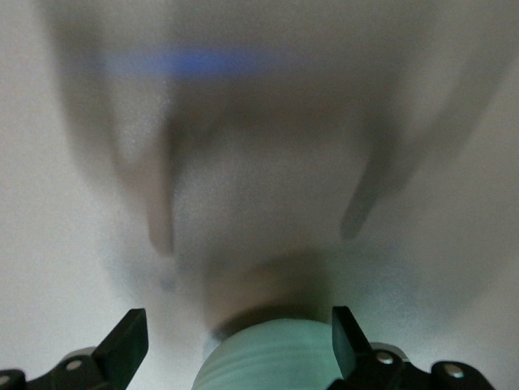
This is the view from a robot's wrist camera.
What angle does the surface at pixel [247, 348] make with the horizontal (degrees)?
75
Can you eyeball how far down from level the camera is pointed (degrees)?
51
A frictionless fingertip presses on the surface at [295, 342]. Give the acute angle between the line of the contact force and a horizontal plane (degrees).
15
